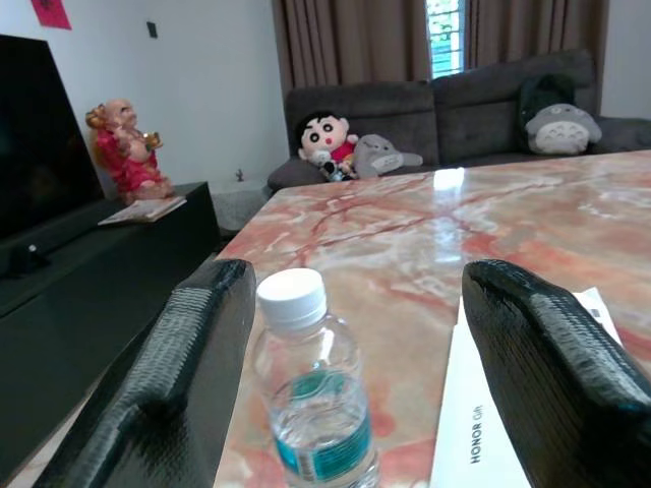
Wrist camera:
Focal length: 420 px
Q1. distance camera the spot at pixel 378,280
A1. approx. 18.3 inches

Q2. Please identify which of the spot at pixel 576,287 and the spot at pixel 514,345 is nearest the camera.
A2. the spot at pixel 514,345

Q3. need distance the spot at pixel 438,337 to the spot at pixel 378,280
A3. approx. 4.9 inches

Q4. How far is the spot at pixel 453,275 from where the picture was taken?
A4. approx. 17.7 inches

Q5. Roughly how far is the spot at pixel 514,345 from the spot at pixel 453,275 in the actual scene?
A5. approx. 15.3 inches

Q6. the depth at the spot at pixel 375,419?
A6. approx. 10.9 inches

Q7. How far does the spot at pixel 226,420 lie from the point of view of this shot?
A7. approx. 3.1 inches

